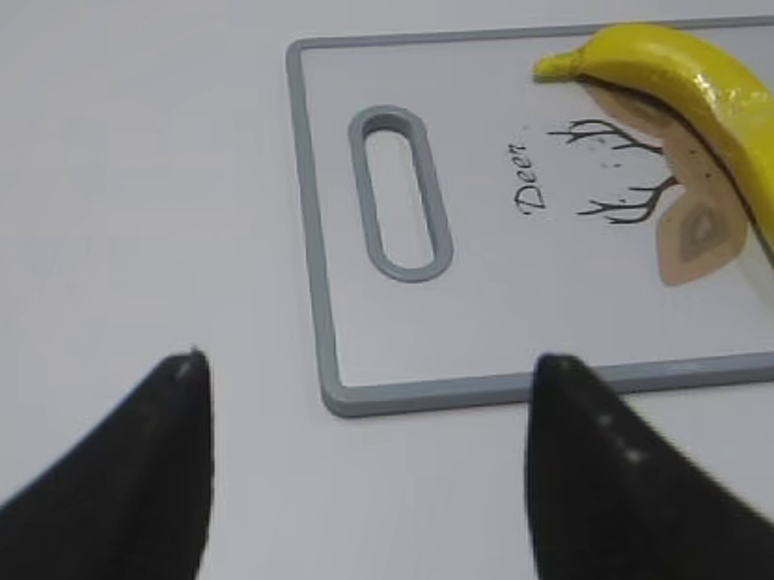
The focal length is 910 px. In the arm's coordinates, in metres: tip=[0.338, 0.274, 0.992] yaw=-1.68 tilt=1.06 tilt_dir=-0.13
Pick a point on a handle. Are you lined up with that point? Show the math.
Handle: pixel (390, 118)
Going straight down, the gripper lands: below the image
Gap right in the image: about 0.027 m
Gap up in the image: about 0.286 m
Image right, in the arm's axes = (cos(yaw), sin(yaw)) = (cos(-1.68), sin(-1.68)) = (-0.109, -0.994)
Image up, in the arm's axes = (-sin(yaw), cos(yaw)) = (0.994, -0.109)
Move = gap right * image right + gap up * image up = 0.027 * (-0.109, -0.994) + 0.286 * (0.994, -0.109) = (0.281, -0.058) m
Goal = tip + move = (0.338, 0.274) + (0.281, -0.058) = (0.619, 0.216) m
Length of the move = sqrt(0.281^2 + (-0.058)^2) = 0.287 m
Lined up (within 0.02 m)? 0.287 >= 0.02, so no
